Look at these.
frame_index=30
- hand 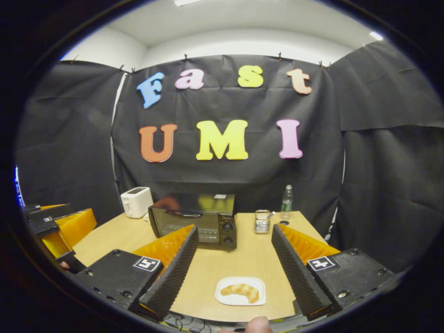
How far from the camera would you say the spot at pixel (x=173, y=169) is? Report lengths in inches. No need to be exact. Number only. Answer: 40
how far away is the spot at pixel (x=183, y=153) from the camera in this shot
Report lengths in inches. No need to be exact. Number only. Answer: 40
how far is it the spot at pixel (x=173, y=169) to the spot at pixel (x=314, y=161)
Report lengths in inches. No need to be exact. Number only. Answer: 40
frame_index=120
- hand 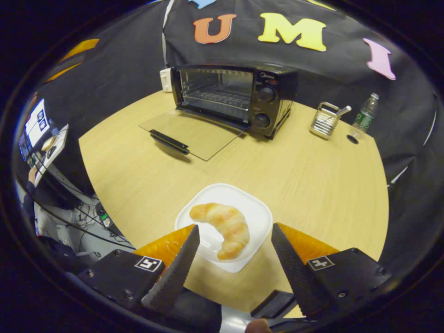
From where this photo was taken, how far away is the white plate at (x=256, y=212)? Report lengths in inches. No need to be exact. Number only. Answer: 10
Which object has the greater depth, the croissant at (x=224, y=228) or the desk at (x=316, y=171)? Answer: desk
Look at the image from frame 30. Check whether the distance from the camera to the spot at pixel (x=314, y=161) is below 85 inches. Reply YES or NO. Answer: YES
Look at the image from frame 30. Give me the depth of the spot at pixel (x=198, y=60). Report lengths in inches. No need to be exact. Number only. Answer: 37
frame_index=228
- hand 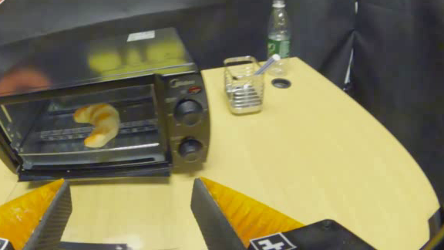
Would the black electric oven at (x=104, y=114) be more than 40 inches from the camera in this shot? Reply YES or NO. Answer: NO
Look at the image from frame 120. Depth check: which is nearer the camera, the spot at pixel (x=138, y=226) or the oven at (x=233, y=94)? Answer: spot at pixel (x=138, y=226)
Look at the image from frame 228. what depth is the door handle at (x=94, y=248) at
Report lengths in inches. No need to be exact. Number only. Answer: 10
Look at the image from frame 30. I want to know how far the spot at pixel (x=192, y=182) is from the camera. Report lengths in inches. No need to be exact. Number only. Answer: 40
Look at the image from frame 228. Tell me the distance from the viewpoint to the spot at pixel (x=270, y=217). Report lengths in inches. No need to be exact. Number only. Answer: 4
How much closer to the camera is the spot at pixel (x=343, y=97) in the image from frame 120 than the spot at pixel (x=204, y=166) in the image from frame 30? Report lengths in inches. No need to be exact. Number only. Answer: 22
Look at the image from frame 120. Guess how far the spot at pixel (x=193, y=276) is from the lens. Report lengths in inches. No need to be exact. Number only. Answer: 7
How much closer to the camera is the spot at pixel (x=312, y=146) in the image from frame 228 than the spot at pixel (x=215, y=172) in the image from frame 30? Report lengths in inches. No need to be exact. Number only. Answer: 21
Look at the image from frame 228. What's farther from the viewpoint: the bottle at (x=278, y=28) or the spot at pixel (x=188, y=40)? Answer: spot at pixel (x=188, y=40)
